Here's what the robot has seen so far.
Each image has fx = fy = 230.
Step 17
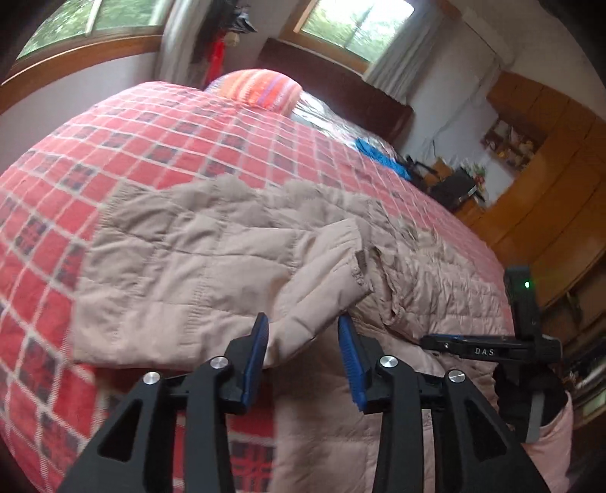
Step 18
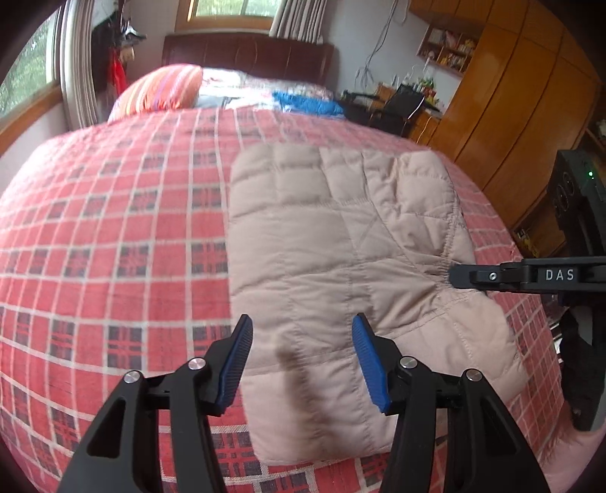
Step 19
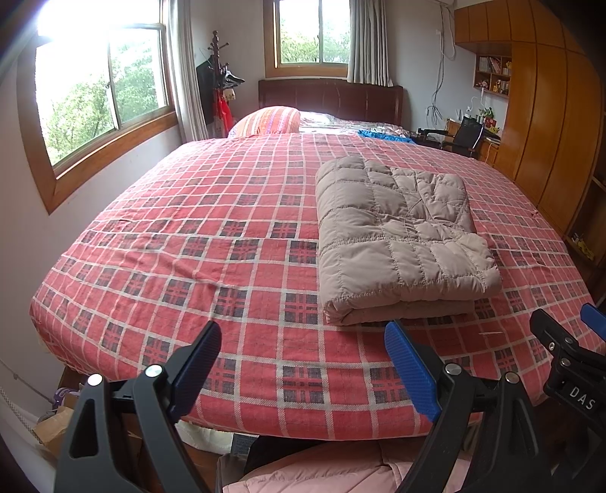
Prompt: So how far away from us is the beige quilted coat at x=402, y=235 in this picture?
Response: approx. 0.25 m

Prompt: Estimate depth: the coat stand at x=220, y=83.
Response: approx. 1.78 m

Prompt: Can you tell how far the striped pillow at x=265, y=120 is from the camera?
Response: approx. 1.48 m

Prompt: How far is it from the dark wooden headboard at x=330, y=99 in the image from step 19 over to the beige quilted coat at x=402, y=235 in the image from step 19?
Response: approx. 2.81 m

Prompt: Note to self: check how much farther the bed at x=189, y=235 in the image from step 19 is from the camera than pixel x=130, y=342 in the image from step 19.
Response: approx. 0.16 m

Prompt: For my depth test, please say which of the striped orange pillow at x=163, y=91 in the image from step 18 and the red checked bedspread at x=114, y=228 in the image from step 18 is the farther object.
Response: the striped orange pillow

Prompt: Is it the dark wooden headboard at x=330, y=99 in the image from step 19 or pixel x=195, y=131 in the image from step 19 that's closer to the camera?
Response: pixel x=195, y=131 in the image from step 19

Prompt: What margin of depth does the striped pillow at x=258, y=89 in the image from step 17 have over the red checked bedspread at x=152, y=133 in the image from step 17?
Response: approx. 0.73 m

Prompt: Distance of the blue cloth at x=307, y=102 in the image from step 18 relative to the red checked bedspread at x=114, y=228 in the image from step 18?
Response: approx. 1.53 m

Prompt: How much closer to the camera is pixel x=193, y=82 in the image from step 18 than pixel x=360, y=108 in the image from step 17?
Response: 1.12 m

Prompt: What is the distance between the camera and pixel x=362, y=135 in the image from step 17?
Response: approx. 1.96 m

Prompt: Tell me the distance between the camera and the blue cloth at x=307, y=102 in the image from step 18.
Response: approx. 1.33 m

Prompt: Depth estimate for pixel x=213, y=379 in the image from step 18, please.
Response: approx. 0.07 m

